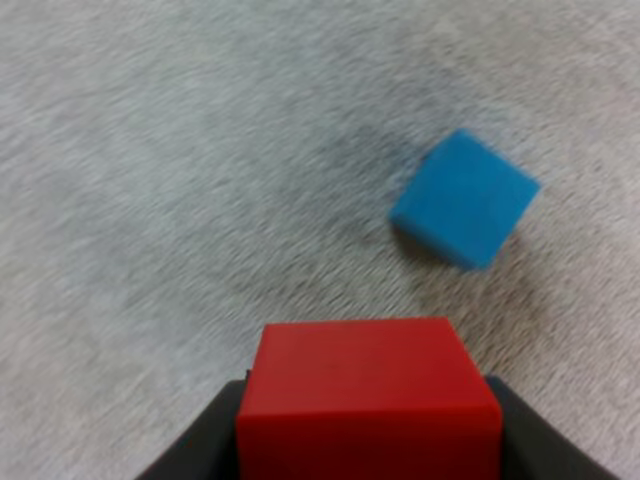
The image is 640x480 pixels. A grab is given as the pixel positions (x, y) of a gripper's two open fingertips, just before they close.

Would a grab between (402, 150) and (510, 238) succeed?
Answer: Yes

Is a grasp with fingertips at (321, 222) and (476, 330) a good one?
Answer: No

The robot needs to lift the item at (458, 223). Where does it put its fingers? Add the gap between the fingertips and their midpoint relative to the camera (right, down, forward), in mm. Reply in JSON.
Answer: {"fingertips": [[388, 163], [506, 247]], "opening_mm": 62, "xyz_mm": [52, -19, 261]}

